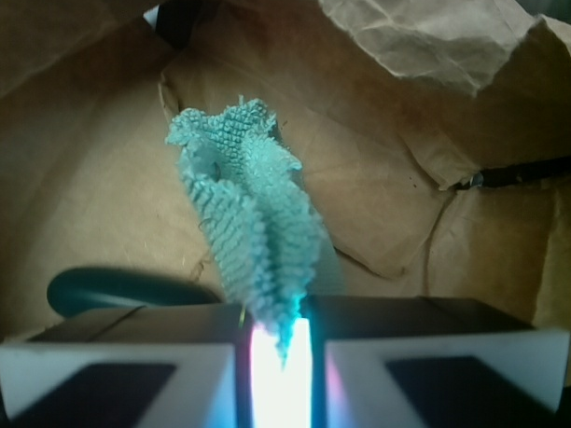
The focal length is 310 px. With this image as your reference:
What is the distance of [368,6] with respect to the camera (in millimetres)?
63

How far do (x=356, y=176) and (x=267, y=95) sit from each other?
0.058m

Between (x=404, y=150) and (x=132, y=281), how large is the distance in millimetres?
141

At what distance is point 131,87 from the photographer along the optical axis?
0.139 metres

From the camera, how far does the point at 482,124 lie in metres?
0.108

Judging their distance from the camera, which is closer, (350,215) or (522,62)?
(522,62)

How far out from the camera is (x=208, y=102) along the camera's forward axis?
0.467 feet

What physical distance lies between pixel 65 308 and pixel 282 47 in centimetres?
15.2

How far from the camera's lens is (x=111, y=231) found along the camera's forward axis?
0.137 metres

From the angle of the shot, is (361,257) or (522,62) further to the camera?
(361,257)

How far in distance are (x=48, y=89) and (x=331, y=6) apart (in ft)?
0.410

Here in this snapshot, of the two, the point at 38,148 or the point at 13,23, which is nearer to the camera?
the point at 13,23

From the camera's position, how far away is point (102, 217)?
13.7 cm

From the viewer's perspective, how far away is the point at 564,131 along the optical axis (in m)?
0.080

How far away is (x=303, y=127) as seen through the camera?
15.0 cm

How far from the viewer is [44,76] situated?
0.115 m

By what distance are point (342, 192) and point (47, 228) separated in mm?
139

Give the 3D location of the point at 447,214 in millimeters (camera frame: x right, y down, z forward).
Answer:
(74, 0, 142)

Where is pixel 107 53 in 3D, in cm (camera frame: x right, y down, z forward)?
(-8.0, -7.3, 13.0)

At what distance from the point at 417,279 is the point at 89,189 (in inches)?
6.32

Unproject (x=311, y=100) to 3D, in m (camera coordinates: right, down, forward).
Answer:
(0.013, -0.055, 0.149)
